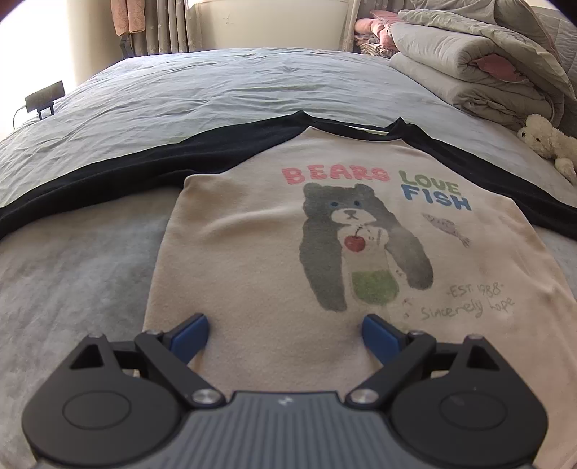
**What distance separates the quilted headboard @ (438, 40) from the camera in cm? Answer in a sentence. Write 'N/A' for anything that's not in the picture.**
N/A

**Locate the cream shirt and estimate the distance from the camera (cm). Write 'N/A' for anything that's not in the picture.**
(252, 252), 18.4 cm

**distance camera the grey bed sheet @ (180, 90)
In cm, please. Answer in a sentence. Write 'N/A' for anything that's not in the picture.**
It's roughly 50.1 cm from the lens.

